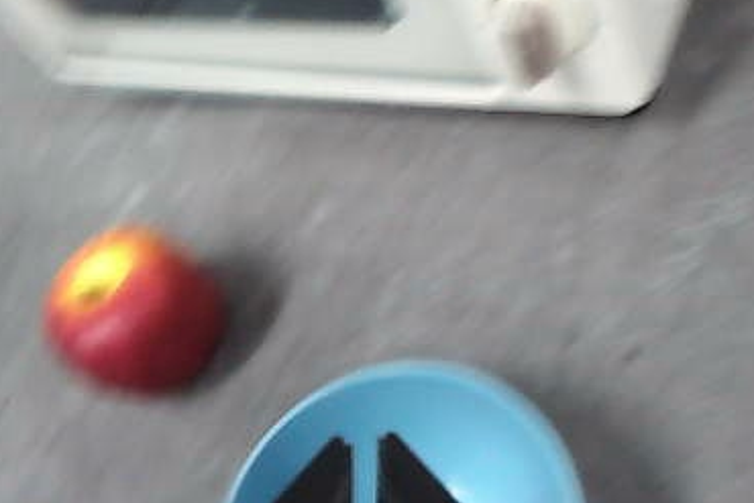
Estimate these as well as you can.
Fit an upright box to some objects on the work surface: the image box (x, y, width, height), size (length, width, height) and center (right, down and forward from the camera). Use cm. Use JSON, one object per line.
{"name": "red apple", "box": [45, 226, 179, 167], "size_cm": [6.2, 5.6, 6.3], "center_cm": [-10.1, 3.4, 40.2]}

